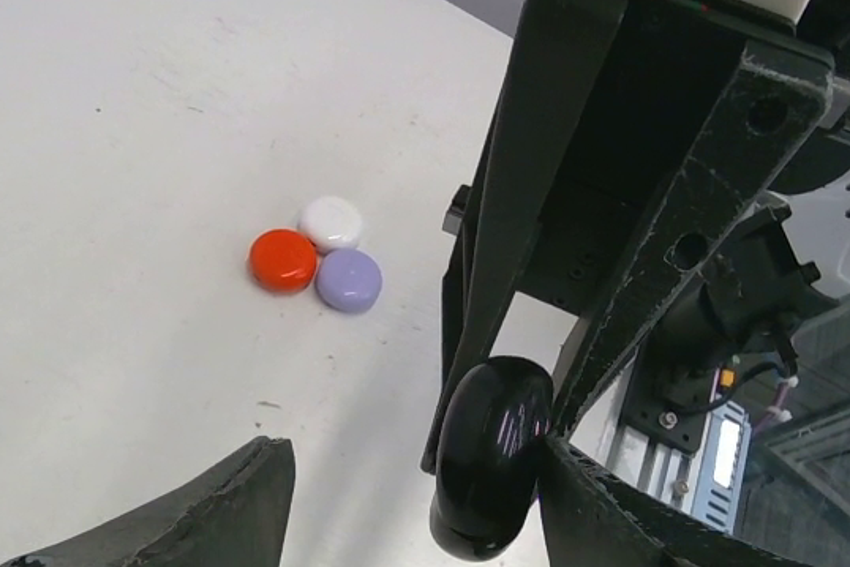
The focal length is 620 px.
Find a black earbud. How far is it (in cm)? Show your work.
Position in the image: (496, 422)
Opposite edges: (467, 560), (510, 357)
Size in the image = sqrt((510 - 467)^2 + (560 - 357)^2) = 208 px
Actual size ≈ 4.9 cm
Depth = focal length * actual size / size in the image = 620 * 4.9 / 208 = 14.6 cm
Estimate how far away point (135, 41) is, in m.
0.52
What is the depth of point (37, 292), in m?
0.41
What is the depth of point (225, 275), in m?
0.45
